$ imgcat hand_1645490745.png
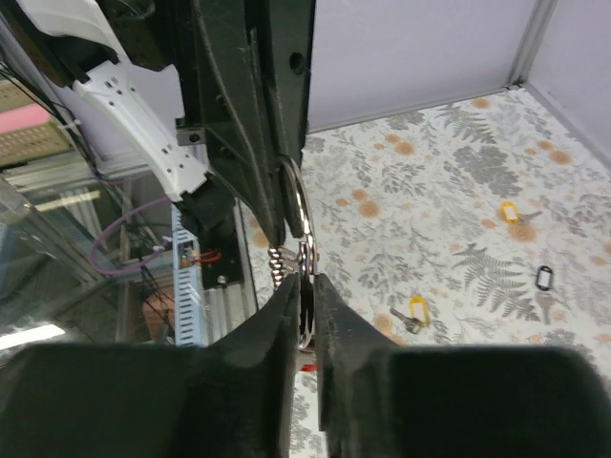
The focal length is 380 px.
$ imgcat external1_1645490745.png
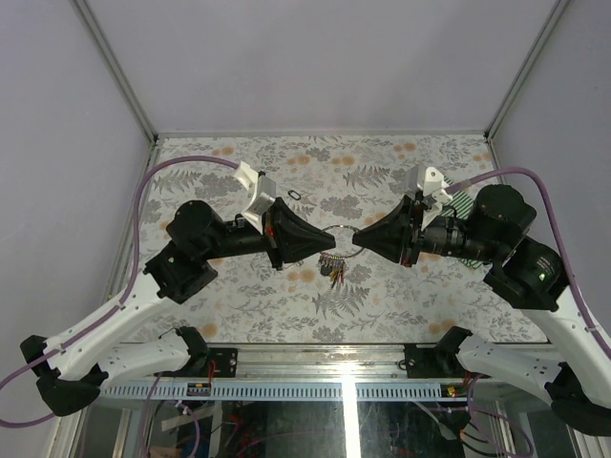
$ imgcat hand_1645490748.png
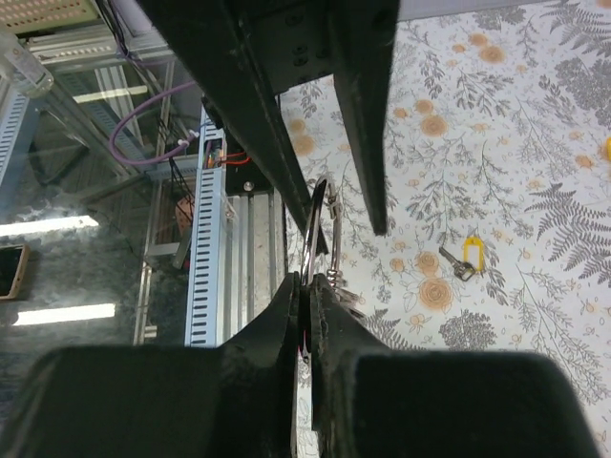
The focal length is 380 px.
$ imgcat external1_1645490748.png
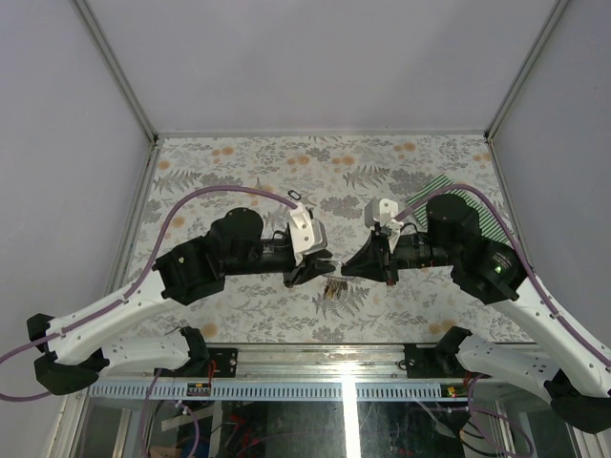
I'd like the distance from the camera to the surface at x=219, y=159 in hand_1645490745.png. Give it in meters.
Depth: 0.21 m.

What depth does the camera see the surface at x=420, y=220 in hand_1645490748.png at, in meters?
I'd say 0.50 m.

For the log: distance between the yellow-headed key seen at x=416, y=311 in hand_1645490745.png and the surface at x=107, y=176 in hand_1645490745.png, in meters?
Looks like 0.70 m.

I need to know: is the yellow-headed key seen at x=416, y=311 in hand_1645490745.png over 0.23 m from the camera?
Yes.

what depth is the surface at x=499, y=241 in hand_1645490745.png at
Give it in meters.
The camera is 0.63 m from the surface at x=499, y=241 in hand_1645490745.png.

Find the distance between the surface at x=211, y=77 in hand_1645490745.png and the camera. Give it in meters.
0.18 m or so.

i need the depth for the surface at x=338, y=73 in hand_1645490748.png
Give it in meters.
I'd estimate 0.14 m.

